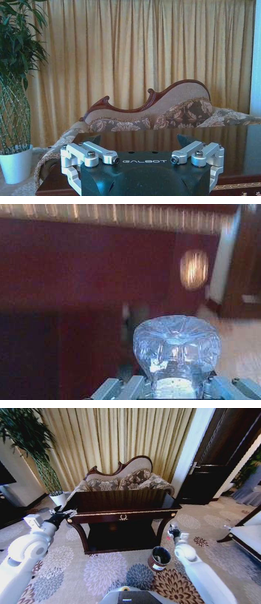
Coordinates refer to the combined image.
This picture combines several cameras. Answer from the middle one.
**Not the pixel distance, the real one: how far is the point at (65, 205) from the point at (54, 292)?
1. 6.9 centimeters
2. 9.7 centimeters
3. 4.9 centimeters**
2

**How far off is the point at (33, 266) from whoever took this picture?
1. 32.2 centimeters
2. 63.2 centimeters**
1

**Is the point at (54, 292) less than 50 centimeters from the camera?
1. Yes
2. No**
1

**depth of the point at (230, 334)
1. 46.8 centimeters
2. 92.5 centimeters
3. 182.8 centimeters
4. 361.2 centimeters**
3

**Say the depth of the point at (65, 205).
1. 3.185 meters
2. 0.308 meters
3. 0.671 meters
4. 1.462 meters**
2

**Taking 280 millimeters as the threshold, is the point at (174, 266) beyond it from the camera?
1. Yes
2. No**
1

